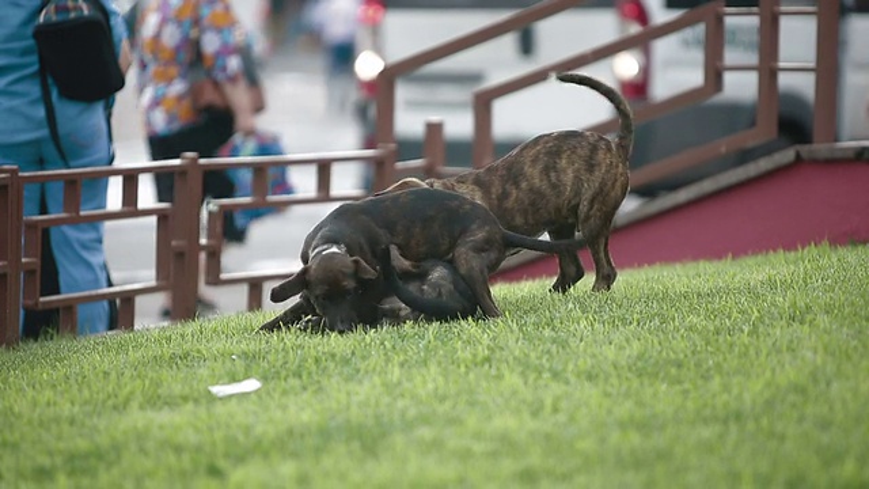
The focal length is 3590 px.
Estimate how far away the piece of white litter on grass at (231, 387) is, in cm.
1316.4
